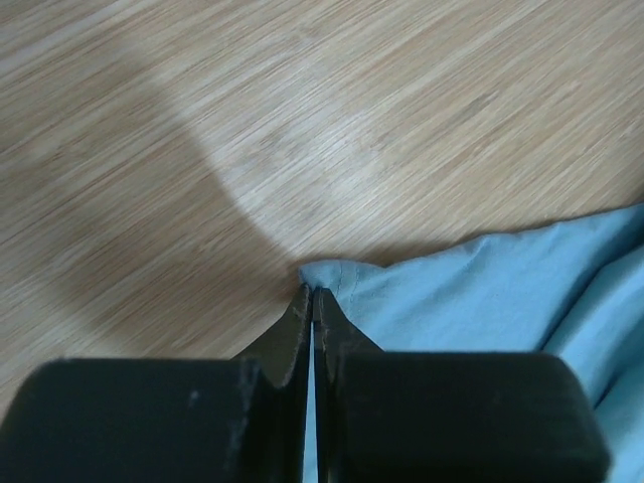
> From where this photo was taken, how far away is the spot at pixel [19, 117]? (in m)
0.099
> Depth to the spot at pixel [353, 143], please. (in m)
0.143
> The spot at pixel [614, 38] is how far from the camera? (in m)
0.187
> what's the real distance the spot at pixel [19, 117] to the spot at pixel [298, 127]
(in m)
0.077
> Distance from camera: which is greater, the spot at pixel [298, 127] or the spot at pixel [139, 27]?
spot at pixel [298, 127]
